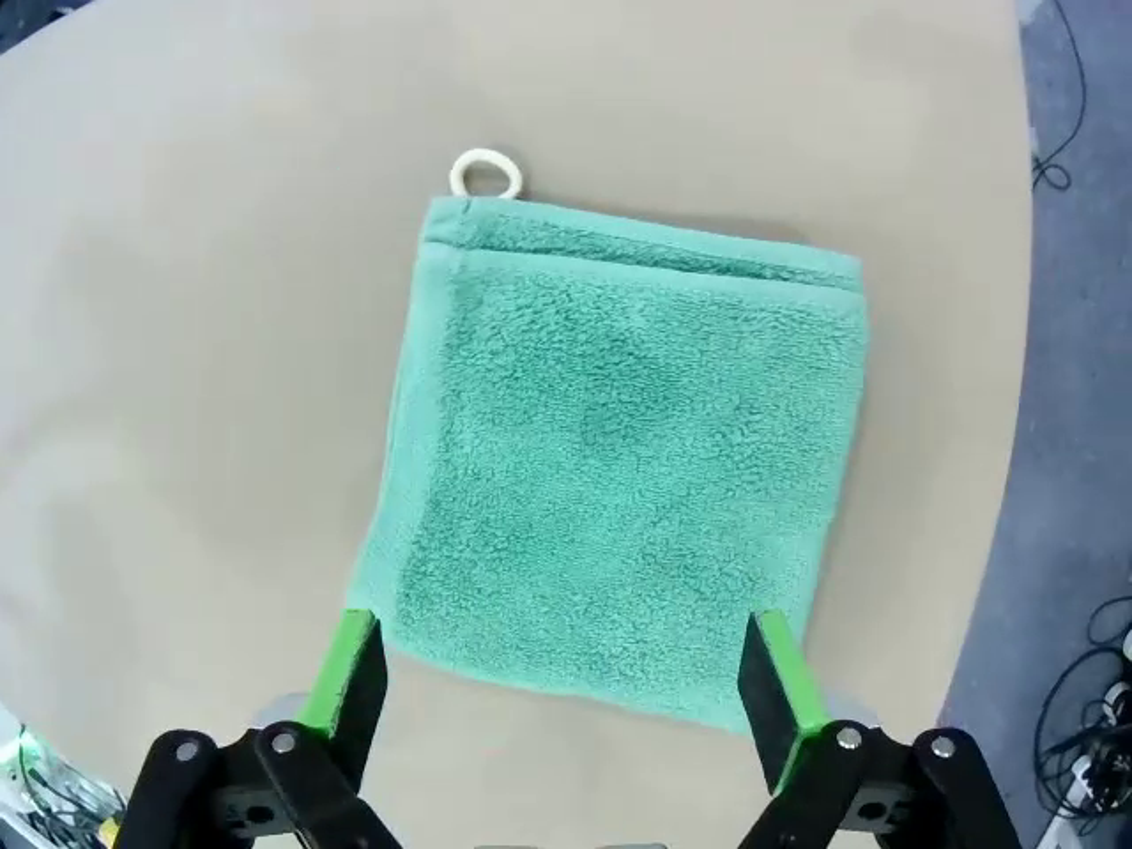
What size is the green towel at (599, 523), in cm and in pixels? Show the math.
Real span ≈ 17.6 cm
Opposite edges: (566, 692), (658, 226)
Span in pixels = √((658 − 566)² + (692 − 226)²) = 475 px
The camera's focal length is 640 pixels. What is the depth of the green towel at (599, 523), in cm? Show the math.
Depth = focal length × real span ÷ span in pixels = 640 × 17.6 ÷ 475 = 23.7 cm
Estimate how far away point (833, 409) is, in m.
0.196
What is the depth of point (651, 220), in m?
0.231
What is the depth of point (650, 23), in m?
0.219
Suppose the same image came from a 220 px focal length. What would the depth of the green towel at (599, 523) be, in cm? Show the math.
Depth = focal length × real span ÷ span in pixels = 220 × 17.6 ÷ 475 = 8.2 cm
